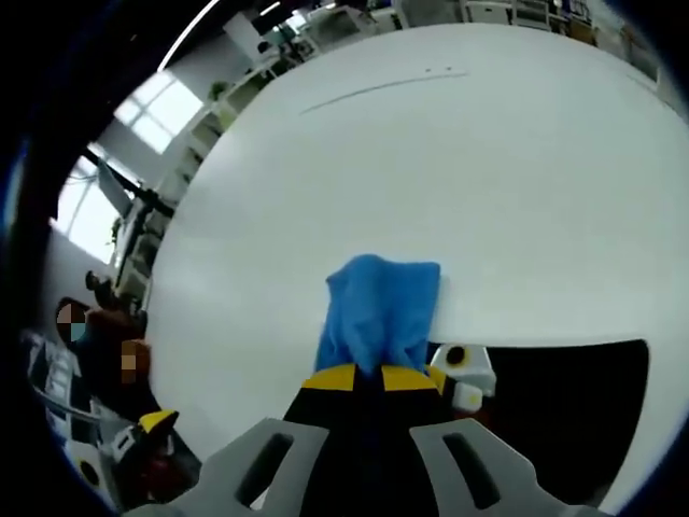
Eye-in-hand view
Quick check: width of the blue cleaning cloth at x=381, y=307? Maybe 5.6 cm.
